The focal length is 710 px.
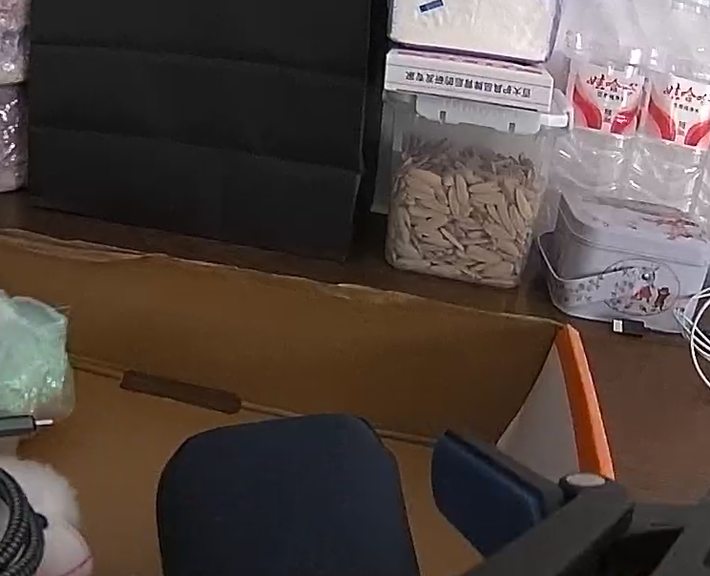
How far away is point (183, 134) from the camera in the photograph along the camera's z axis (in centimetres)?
47.2

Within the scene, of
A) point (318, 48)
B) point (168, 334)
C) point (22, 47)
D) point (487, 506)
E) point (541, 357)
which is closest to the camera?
point (487, 506)

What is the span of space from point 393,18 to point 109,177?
24.1 centimetres

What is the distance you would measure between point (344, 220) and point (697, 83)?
0.280m

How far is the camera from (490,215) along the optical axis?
1.476 ft

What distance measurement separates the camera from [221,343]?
308 millimetres

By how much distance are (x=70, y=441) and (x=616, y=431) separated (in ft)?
0.861

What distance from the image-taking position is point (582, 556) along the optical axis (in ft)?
0.252

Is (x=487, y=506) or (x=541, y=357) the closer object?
(x=487, y=506)

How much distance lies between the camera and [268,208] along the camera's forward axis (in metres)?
0.478

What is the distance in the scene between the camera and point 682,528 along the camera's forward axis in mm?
83

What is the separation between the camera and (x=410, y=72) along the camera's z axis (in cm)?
38.6

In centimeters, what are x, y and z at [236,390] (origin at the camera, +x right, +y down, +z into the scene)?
(-5.3, 4.7, 31.8)

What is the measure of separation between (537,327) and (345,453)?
11.0 centimetres

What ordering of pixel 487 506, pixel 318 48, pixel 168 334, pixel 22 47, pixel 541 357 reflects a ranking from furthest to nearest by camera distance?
pixel 22 47
pixel 318 48
pixel 168 334
pixel 541 357
pixel 487 506

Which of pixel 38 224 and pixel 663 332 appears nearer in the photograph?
pixel 663 332

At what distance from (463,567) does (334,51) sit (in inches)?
12.20

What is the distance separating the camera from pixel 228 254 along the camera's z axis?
479mm

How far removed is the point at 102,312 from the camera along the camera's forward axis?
1.025 feet

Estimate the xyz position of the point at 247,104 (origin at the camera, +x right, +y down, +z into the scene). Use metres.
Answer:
(-0.069, -0.121, 0.454)

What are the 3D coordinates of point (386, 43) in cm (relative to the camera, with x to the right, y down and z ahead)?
(2.4, -15.6, 44.0)

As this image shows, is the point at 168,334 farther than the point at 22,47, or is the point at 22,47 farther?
the point at 22,47

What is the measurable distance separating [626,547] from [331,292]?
0.212 metres
